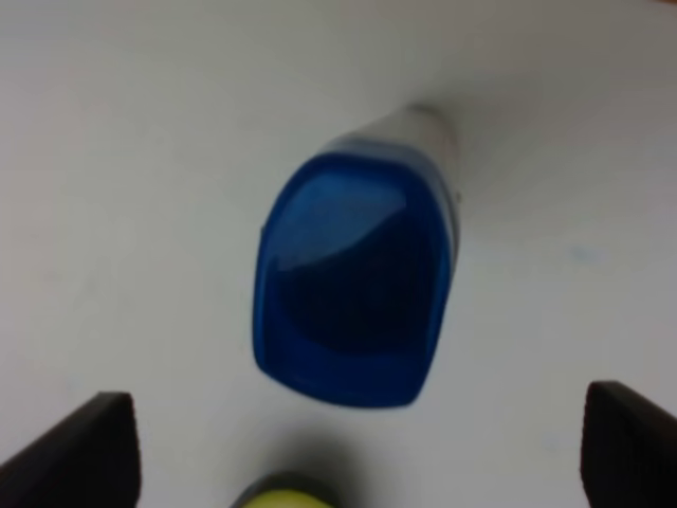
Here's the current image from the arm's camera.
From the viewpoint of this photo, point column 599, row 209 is 26.2 cm away.
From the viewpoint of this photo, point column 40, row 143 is 28.9 cm away.
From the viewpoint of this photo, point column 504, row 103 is 25.7 cm away.
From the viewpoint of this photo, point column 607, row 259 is 26.7 cm away.
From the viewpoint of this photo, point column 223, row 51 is 26.7 cm away.
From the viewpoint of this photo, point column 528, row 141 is 25.9 cm away.
